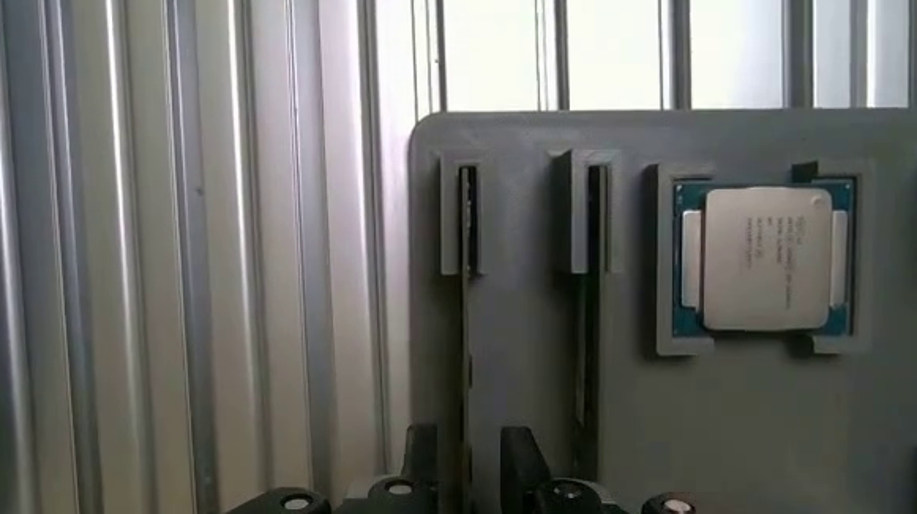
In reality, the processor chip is 0.038 meters wide.
